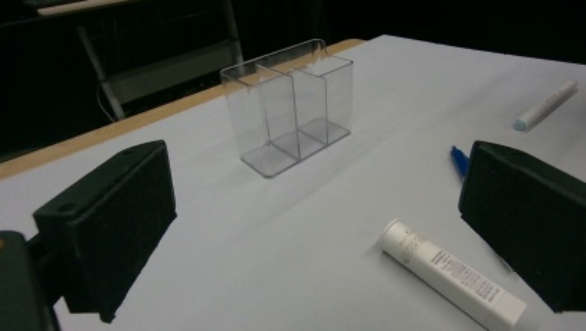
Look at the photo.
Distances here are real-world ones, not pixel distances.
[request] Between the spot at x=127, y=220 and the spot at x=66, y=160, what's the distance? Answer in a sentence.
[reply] From the spot at x=127, y=220 to the spot at x=66, y=160 it is 0.408 m.
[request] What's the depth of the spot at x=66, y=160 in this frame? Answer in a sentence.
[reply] The spot at x=66, y=160 lies at roughly 0.394 m from the camera.
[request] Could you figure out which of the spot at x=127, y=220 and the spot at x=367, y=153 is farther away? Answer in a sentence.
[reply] In terms of distance to the camera, between the spot at x=127, y=220 and the spot at x=367, y=153 the larger belongs to the spot at x=367, y=153.
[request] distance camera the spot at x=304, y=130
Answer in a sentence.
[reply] The camera sees the spot at x=304, y=130 at a depth of 0.321 m.
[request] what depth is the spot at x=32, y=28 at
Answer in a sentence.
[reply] The z-distance from the camera to the spot at x=32, y=28 is 1.330 m.
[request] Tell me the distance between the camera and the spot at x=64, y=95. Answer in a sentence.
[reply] In camera coordinates, the spot at x=64, y=95 has a depth of 1.602 m.
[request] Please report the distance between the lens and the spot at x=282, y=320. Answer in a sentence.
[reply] The estimated depth of the spot at x=282, y=320 from the camera is 0.201 m.
